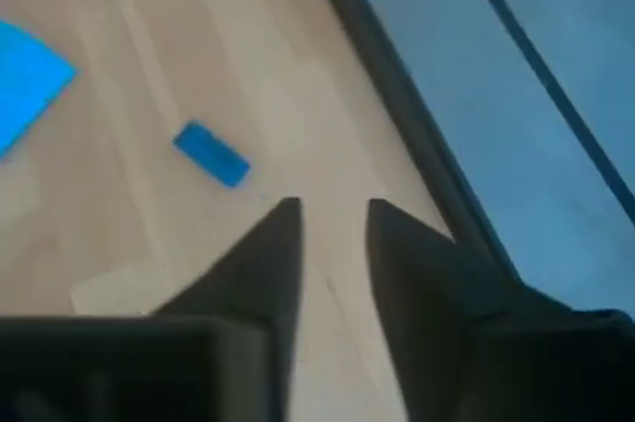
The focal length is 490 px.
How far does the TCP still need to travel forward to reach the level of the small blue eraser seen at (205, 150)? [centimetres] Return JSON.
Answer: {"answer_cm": 20.2}
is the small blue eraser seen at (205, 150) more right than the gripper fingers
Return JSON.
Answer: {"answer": false}
